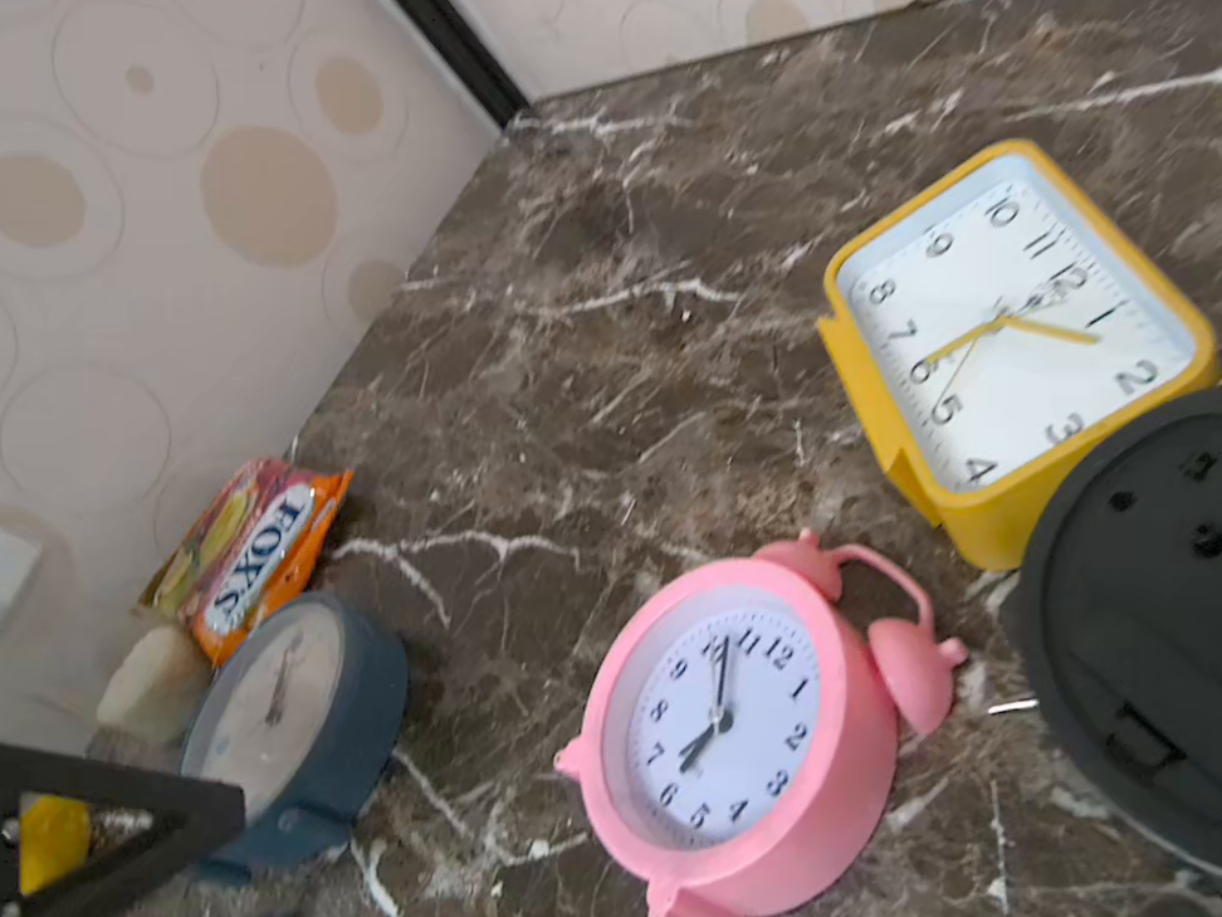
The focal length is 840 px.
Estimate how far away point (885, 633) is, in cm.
27.9
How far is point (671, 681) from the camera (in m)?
0.311
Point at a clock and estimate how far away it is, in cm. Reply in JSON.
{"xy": [1007, 332], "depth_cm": 30.9}
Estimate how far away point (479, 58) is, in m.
0.785
